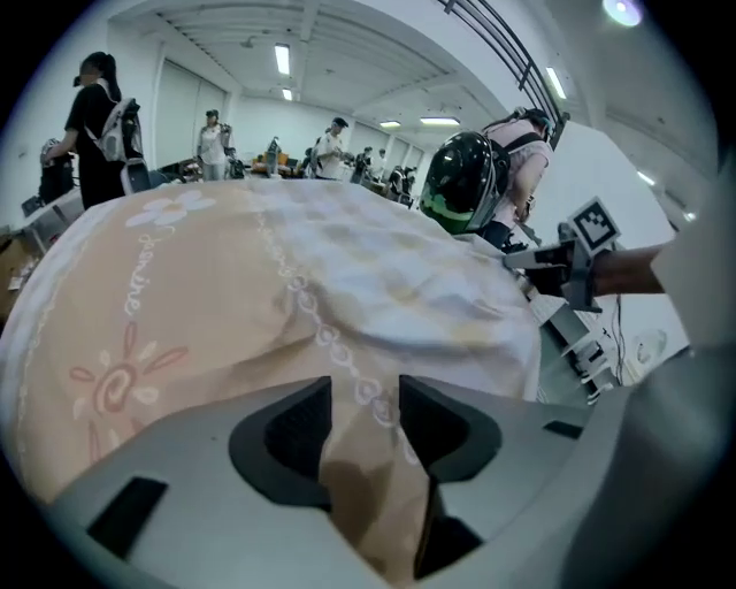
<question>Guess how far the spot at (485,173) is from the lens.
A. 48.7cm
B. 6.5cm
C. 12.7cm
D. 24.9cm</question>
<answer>A</answer>
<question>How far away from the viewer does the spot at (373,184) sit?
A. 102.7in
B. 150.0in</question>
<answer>B</answer>
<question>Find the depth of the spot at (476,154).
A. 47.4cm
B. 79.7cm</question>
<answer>A</answer>
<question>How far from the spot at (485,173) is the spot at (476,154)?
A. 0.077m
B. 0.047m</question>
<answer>A</answer>
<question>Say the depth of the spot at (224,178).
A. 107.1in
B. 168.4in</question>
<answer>A</answer>
